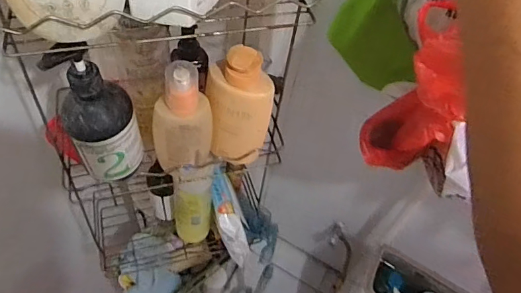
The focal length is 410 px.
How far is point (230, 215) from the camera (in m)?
0.625
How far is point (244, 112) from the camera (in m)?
0.448
